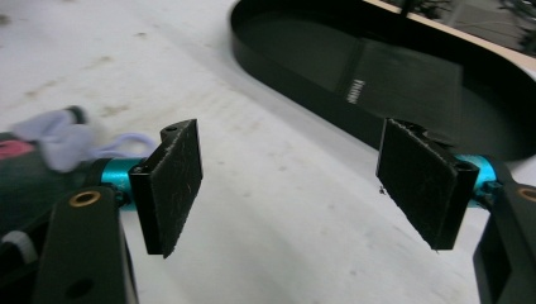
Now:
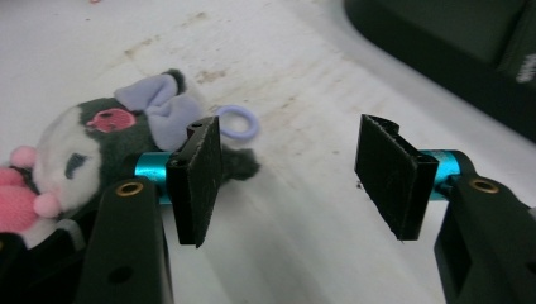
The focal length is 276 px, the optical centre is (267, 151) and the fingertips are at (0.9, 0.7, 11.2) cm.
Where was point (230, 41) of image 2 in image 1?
[133, 79]
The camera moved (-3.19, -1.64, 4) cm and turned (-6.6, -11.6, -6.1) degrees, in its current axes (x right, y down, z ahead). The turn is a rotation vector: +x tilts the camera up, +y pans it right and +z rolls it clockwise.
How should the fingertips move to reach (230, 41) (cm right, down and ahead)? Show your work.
In image 1: (133, 79)
Lens distortion: small
Without the rotation = (133, 79) rotated by (6.6, 11.6, 6.1) degrees = (202, 40)
Disparity in x = 202 − 230 = -28 px
Pixels from centre = 202 − 267 = -65 px
Depth = (focal length × move right − pixels from centre × move ahead) ÷ disparity = (276 × (-3.19) − (-65) × 4) ÷ (-28) = (-880.44 − (-260)) ÷ (-28) = -620.44 ÷ (-28) = 22.2 cm
Right of the camera = (x − centre x) × depth ÷ focal length = (230 − 267) × 22.2 ÷ 276 = -3.0 cm
Down from the camera = (y − centre y) × depth ÷ focal length = (41 − 151) × 22.2 ÷ 276 = -8.8 cm
Offset = (right, down, depth) − fingertips = (-3.0, -8.8, 22.2) − (0.9, 0.7, 11.2) = (-3.9, -9.5, 11.0) cm
Between the fingers? no
